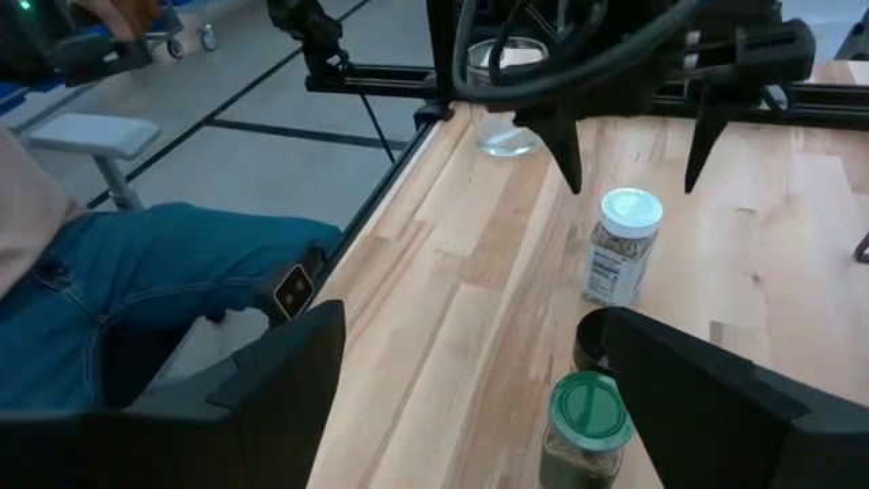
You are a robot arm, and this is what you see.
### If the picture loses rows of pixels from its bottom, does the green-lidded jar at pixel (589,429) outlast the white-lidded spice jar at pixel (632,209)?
No

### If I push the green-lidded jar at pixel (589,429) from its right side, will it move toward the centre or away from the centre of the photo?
Toward the centre

